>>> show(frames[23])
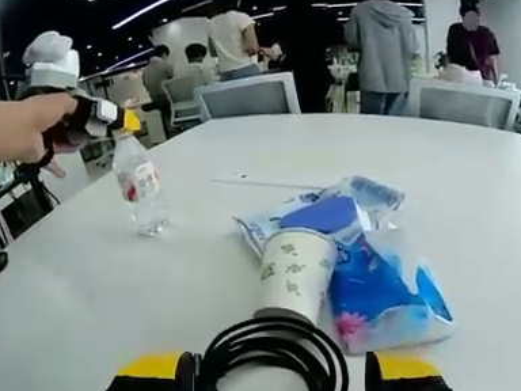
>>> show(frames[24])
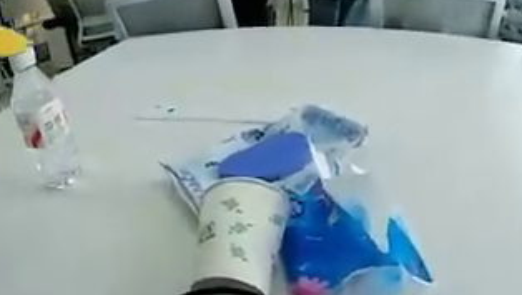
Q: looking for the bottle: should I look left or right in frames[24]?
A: Left.
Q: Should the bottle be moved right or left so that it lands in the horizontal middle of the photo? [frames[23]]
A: Right.
